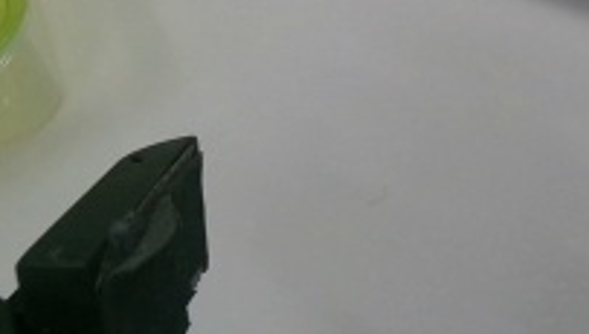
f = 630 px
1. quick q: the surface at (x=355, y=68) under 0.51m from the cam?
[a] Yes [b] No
[a] Yes
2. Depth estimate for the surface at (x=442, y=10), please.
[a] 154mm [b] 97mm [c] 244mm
[c] 244mm
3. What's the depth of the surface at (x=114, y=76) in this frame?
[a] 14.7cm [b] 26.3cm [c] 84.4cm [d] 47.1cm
[b] 26.3cm
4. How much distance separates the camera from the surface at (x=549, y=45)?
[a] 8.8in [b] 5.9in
[a] 8.8in
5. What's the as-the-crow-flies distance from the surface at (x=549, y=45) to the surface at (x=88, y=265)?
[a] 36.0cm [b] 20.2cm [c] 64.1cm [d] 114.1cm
[b] 20.2cm
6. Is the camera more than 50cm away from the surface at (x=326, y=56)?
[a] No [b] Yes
[a] No
